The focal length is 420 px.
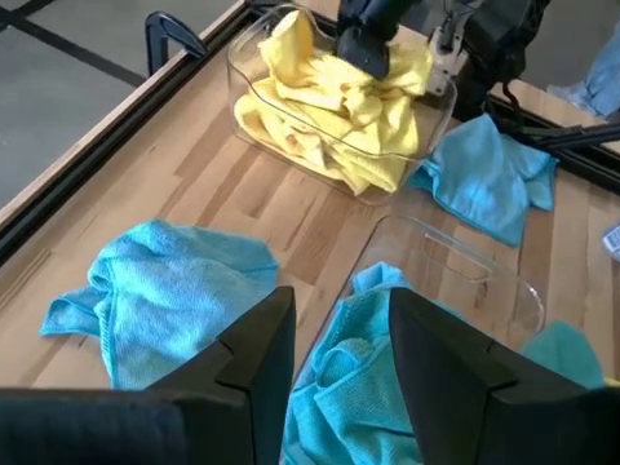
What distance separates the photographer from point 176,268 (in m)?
0.367

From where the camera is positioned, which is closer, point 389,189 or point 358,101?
point 358,101

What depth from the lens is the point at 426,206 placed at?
1.808 ft

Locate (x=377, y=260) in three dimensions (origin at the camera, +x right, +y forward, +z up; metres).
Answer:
(0.079, 0.489, -0.032)

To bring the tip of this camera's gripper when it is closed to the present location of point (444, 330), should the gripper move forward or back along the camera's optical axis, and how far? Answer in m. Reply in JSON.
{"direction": "back", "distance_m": 0.031}

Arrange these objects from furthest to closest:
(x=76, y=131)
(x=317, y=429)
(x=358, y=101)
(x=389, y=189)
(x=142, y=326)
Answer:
(x=76, y=131)
(x=389, y=189)
(x=358, y=101)
(x=142, y=326)
(x=317, y=429)

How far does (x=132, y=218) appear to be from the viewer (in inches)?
17.58

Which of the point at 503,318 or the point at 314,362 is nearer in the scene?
the point at 314,362

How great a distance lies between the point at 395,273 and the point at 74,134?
149.6 cm

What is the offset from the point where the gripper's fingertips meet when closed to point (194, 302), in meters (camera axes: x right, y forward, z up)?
(-0.110, 0.252, -0.041)

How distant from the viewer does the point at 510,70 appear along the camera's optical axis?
22.68 inches

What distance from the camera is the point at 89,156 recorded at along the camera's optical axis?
0.463 metres

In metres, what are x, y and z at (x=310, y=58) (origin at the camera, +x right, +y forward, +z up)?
(0.000, 0.509, 0.211)

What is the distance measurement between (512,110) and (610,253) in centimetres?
26.1

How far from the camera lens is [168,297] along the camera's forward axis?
35.9 centimetres

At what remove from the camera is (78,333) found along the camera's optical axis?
0.374m

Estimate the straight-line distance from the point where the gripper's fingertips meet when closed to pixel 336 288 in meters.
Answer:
0.351

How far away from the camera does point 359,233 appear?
0.504 m

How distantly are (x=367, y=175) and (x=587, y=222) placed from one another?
1.137 feet

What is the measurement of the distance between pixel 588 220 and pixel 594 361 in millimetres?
254

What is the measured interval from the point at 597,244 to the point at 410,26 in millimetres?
506

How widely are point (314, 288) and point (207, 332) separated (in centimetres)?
13.3

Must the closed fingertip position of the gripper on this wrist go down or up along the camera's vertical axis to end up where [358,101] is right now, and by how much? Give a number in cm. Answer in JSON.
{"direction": "up", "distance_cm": 16.8}

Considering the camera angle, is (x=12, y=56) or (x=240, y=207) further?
(x=12, y=56)

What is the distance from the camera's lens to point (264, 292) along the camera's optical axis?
1.377 ft

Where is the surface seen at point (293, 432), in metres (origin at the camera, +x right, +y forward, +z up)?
(-0.013, 0.341, -0.164)

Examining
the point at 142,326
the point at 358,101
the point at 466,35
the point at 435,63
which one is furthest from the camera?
the point at 435,63
